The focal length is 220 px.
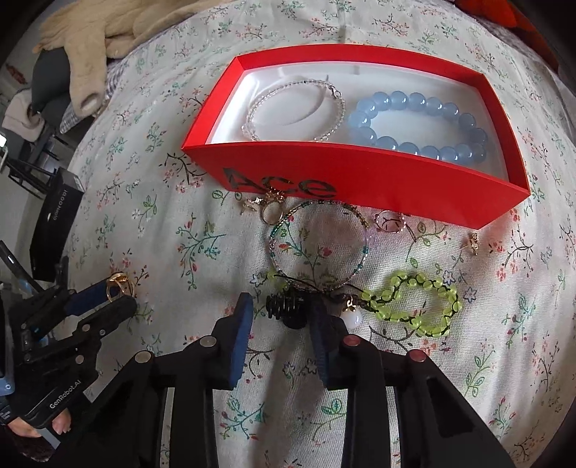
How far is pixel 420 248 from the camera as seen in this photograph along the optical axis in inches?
4.32

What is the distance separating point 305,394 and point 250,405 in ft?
0.129

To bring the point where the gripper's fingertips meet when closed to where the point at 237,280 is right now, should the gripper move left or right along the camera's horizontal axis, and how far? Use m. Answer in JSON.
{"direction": "left", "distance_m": 0.030}

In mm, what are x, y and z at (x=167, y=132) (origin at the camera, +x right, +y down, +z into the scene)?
(-123, -119, 194)

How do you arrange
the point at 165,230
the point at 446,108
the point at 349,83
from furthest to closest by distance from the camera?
the point at 165,230 → the point at 349,83 → the point at 446,108

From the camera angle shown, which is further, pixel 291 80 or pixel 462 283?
pixel 291 80

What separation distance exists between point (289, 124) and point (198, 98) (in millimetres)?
159

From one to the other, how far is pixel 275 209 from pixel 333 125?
66 mm

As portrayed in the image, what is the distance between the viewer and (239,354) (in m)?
0.079

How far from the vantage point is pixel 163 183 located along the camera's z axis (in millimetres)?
172

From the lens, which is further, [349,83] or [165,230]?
[165,230]

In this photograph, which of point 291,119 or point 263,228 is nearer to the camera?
point 291,119

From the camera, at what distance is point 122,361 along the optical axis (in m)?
0.140

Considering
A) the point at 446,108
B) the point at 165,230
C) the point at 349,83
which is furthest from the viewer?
the point at 165,230

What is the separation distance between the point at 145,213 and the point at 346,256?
0.562 ft

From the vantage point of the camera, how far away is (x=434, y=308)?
3.93 inches

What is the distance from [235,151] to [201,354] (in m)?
0.091

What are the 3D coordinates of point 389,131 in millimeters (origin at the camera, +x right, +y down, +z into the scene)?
(55, -57, 92)

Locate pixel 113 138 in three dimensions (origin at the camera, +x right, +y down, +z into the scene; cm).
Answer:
(-24.9, -15.6, 23.0)

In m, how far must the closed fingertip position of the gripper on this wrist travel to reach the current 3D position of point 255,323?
0.022

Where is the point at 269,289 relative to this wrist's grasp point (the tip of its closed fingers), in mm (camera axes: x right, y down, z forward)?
(-9, -8, 5)

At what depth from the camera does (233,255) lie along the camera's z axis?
0.476 ft

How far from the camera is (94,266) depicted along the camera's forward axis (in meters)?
0.175

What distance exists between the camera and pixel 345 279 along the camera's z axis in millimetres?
118

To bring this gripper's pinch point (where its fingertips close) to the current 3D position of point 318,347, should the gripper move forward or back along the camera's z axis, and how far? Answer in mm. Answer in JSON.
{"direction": "back", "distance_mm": 46}

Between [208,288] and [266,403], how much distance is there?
3.36 inches

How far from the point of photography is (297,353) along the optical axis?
0.381 feet
